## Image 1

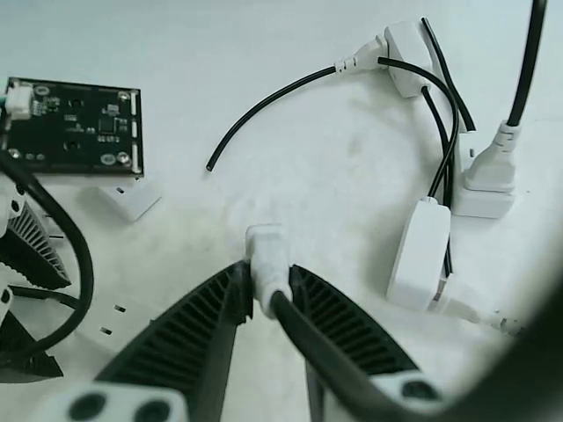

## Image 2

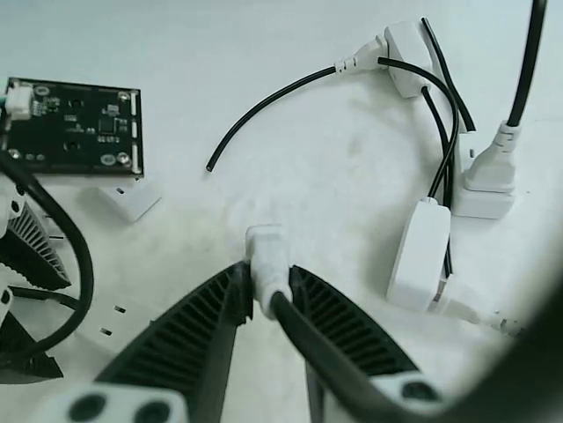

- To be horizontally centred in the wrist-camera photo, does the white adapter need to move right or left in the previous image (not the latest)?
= left
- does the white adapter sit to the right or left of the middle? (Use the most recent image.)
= right
